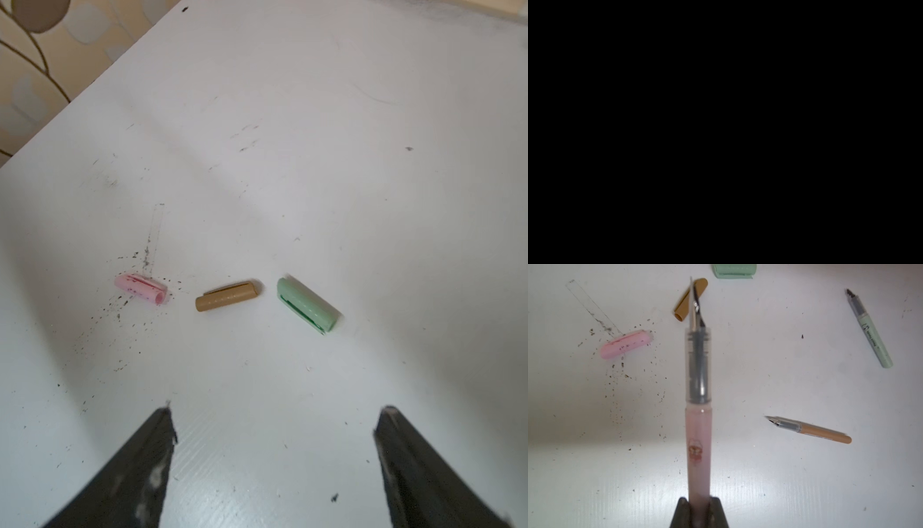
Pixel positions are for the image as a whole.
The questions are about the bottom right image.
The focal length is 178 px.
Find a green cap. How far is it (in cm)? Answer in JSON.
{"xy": [734, 270], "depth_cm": 23.0}
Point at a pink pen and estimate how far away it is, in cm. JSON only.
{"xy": [698, 441], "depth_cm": 7.8}
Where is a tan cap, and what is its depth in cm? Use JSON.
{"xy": [683, 308], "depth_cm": 21.8}
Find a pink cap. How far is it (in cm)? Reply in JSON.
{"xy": [625, 344], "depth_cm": 20.5}
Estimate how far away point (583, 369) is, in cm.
20.7
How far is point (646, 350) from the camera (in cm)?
21.8
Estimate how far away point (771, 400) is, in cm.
23.7
